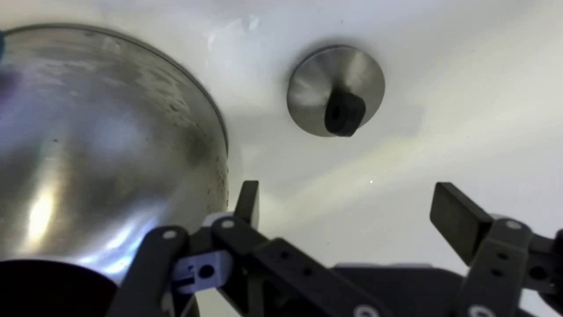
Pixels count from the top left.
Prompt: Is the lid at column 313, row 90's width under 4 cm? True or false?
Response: false

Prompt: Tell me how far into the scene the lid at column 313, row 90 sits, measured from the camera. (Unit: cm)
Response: 24.0

